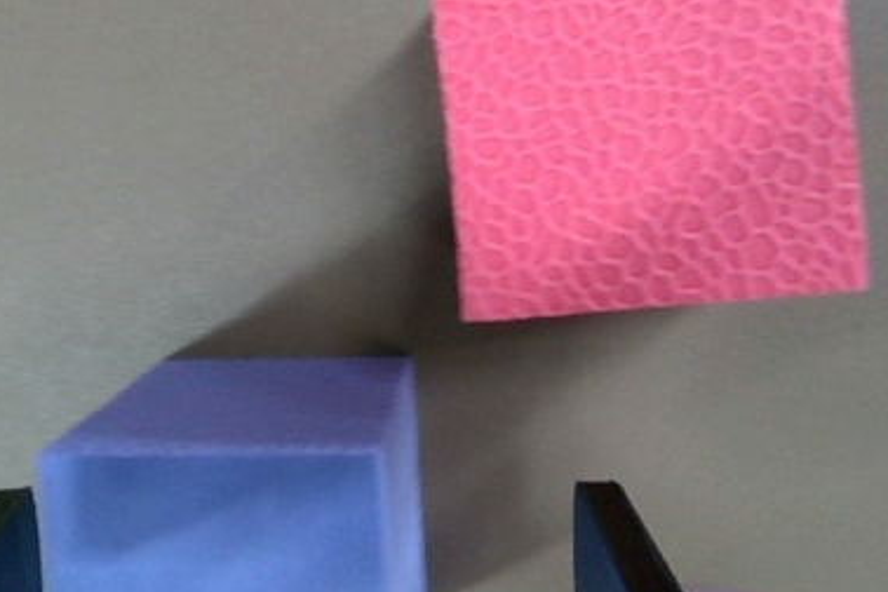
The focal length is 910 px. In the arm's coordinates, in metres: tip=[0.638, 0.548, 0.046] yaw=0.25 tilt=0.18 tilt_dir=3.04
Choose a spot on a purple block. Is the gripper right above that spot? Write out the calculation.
Purple block: at (233, 532)
Going straight down, the gripper lands at: (307, 501)
Gap right in the image ≈ -0.008 m
Gap up in the image ≈ 0.001 m
Image right, in the arm's axes = (cos(yaw), sin(yaw)) = (cos(0.25), sin(0.25)) = (0.969, 0.247)
Image up, in the arm's axes = (-sin(yaw), cos(yaw)) = (-0.247, 0.969)
Move = gap right × image right + gap up × image up = -0.008 × (0.969, 0.247) + 0.001 × (-0.247, 0.969) = (-0.008, -0.001) m
Goal = tip + move = (0.638, 0.548) + (-0.008, -0.001) = (0.630, 0.547) m
Distance to move = √((-0.008)² + (-0.001)²) = 0.008 m
Lined up (within 0.02 m)? 0.008 < 0.02, so yes
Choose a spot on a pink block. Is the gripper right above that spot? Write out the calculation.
Pink block: at (651, 137)
Going straight down, the gripper lands at: (307, 501)
Gap right in the image ≈ 0.058 m
Gap up in the image ≈ 0.065 m
Image right, in the arm's axes = (cos(yaw), sin(yaw)) = (cos(0.25), sin(0.25)) = (0.969, 0.247)
Image up, in the arm's axes = (-sin(yaw), cos(yaw)) = (-0.247, 0.969)
Move = gap right × image right + gap up × image up = 0.058 × (0.969, 0.247) + 0.065 × (-0.247, 0.969) = (0.040, 0.077) m
Goal = tip + move = (0.638, 0.548) + (0.040, 0.077) = (0.678, 0.625) m
Distance to move = √(0.040² + 0.077²) = 0.087 m
Lined up (within 0.02 m)? 0.087 ≥ 0.02, so no
